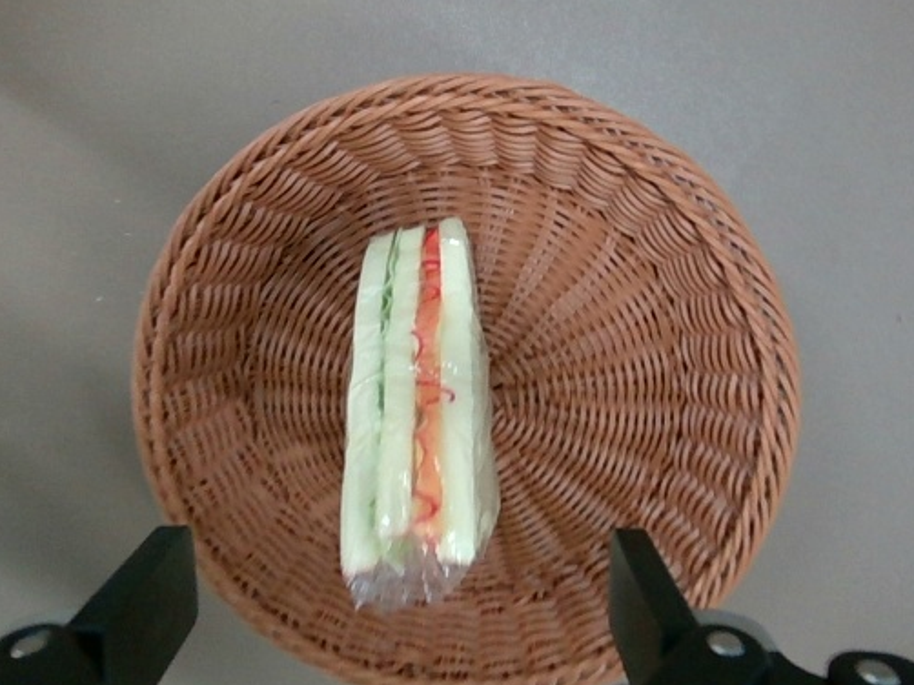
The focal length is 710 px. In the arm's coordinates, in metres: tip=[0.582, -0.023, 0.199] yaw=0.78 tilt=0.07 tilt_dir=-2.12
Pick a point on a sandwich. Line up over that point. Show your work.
Sandwich: pixel (416, 421)
Going straight down, the gripper lands at: (445, 398)
Offset right in the picture: about -0.010 m
Offset up in the picture: about -0.007 m
Picture right, in the arm's axes = (cos(yaw), sin(yaw)) = (cos(0.78), sin(0.78)) = (0.711, 0.703)
Picture up, in the arm's axes = (-sin(yaw), cos(yaw)) = (-0.703, 0.711)
Move = offset right * picture right + offset up * picture up = -0.010 * (0.711, 0.703) + (-0.007) * (-0.703, 0.711) = (-0.002, -0.012) m
New position = tip + move = (0.582, -0.023) + (-0.002, -0.012) = (0.580, -0.035) m
Length of the move = sqrt((-0.002)^2 + (-0.012)^2) = 0.012 m
Lined up before the move (within 0.02 m)? 0.012 < 0.02, so yes
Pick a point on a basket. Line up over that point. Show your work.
Basket: pixel (638, 414)
Going straight down, the gripper lands at: (445, 398)
Offset right in the picture: about 0.088 m
Offset up in the picture: about -0.032 m
Picture right, in the arm's axes = (cos(yaw), sin(yaw)) = (cos(0.78), sin(0.78)) = (0.711, 0.703)
Picture up, in the arm's axes = (-sin(yaw), cos(yaw)) = (-0.703, 0.711)
Move = offset right * picture right + offset up * picture up = 0.088 * (0.711, 0.703) + (-0.032) * (-0.703, 0.711) = (0.085, 0.039) m
New position = tip + move = (0.582, -0.023) + (0.085, 0.039) = (0.667, 0.016) m
Length of the move = sqrt(0.085^2 + 0.039^2) = 0.094 m
Lined up before the move (within 0.02 m)? 0.094 >= 0.02, so no
